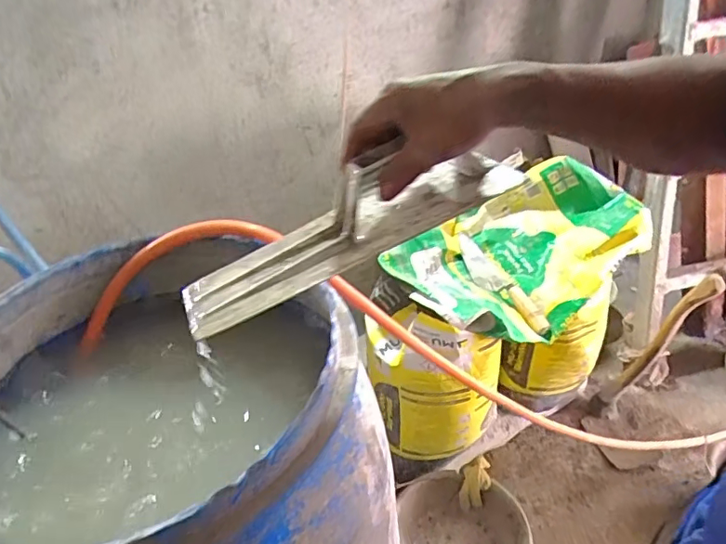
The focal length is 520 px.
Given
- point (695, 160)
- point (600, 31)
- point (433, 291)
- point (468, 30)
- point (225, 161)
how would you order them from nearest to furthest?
1. point (695, 160)
2. point (433, 291)
3. point (225, 161)
4. point (468, 30)
5. point (600, 31)

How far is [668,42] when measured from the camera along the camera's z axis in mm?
1325

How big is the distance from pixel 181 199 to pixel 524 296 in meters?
0.87

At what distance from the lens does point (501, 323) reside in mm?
1023

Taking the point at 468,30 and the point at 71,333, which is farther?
the point at 468,30

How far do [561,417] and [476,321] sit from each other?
2.386 feet

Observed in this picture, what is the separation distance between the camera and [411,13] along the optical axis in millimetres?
1434

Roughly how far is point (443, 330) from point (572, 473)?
27.57 inches

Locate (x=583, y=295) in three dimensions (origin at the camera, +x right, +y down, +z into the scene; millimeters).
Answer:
(469, 51, 1109)

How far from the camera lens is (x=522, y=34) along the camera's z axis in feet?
5.42

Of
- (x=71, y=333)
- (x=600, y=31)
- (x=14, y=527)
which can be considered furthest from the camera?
(x=600, y=31)

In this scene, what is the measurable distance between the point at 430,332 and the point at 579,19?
4.226 feet

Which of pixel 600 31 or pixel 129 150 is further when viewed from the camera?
pixel 600 31

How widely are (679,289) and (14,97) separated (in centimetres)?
174.1

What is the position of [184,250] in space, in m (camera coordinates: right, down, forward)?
(-0.231, -0.028, 0.673)

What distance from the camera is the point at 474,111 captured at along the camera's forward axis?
398mm

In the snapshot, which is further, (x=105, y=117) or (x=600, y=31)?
(x=600, y=31)

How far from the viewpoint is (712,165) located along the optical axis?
0.43 m

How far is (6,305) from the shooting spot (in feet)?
1.89

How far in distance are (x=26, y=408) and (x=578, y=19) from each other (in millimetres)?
1835

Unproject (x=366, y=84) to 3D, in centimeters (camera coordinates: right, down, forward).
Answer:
(1.0, -52.8, 146.6)

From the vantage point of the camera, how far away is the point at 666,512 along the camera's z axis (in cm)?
125.5

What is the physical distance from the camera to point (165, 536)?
359 millimetres
